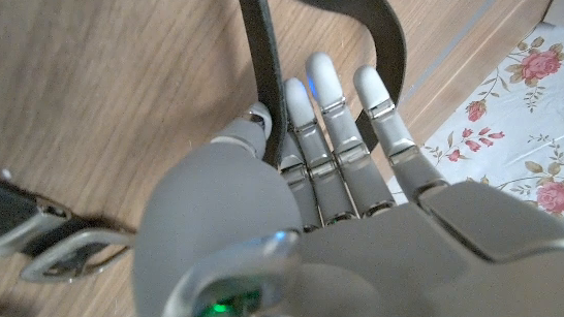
<question>Guess how far the point at 60,152 is from the lens. Report lengths in mm. A rough figure will do.</question>
<answer>140</answer>
<question>Guess how far the point at 25,229 is from the lens. Report lengths in mm. A rough figure will do.</question>
<answer>150</answer>
<question>Guess how far the point at 26,257 is from the lens. Report lengths in mm. A rough figure will do.</question>
<answer>169</answer>
<question>Guess how far the point at 82,303 is from the lens. Report lengths in mm. A rough figure will do.</question>
<answer>228</answer>
